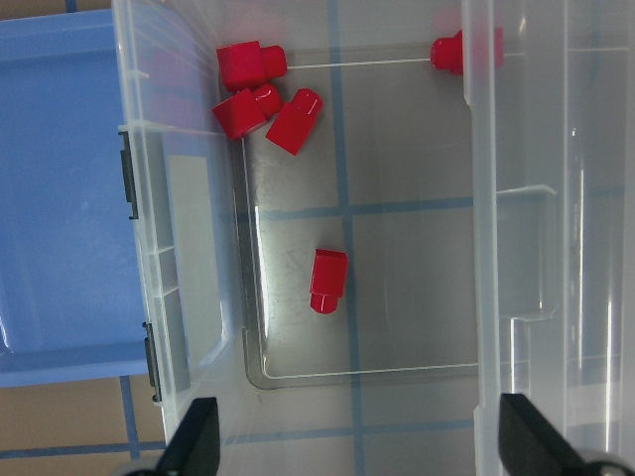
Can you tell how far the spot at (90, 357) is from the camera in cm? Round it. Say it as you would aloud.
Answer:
Forty-six centimetres.
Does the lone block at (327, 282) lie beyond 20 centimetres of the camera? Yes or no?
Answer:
Yes.
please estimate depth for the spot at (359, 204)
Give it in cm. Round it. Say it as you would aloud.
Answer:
Forty-five centimetres.
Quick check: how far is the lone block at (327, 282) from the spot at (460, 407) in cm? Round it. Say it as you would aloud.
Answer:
Twenty-one centimetres.
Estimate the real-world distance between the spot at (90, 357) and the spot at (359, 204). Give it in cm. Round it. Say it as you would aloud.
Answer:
Thirty-one centimetres.
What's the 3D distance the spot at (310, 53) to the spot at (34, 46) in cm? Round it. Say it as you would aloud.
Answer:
Twenty-five centimetres.
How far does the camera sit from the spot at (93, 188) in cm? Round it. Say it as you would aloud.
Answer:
Forty-four centimetres.
